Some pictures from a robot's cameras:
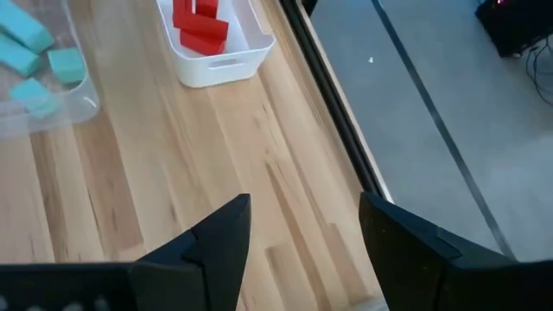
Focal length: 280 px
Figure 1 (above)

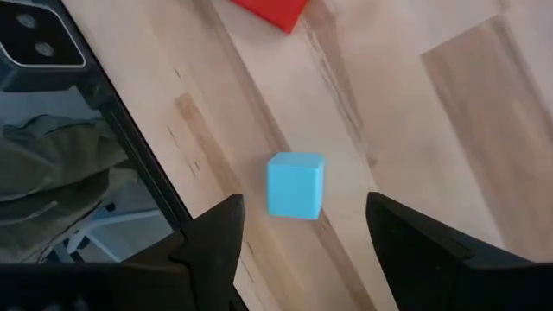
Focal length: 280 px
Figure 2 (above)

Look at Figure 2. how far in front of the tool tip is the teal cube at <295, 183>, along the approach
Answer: 40 millimeters
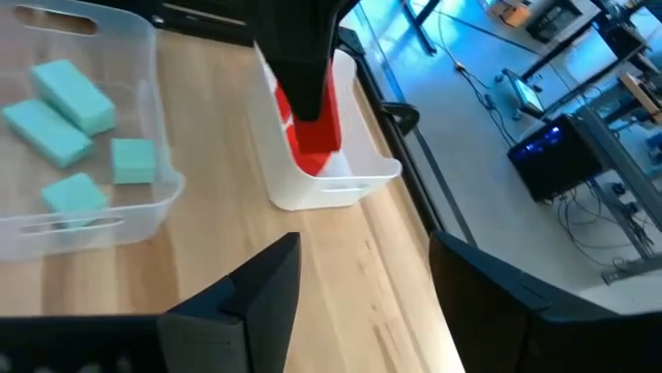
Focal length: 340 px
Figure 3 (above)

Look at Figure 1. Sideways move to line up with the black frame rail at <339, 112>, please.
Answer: Right 85 millimeters
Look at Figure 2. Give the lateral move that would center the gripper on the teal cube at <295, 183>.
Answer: Left 3 millimeters
